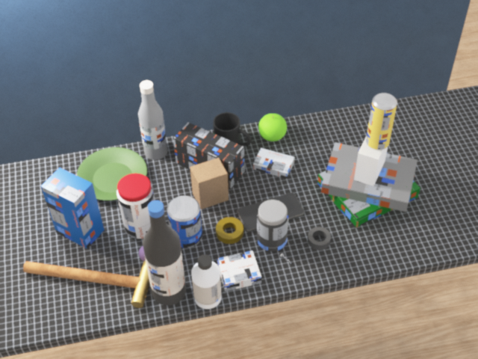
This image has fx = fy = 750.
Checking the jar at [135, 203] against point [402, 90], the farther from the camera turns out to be point [402, 90].
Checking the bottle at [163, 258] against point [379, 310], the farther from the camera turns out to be point [379, 310].
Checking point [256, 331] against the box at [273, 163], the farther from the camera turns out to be point [256, 331].
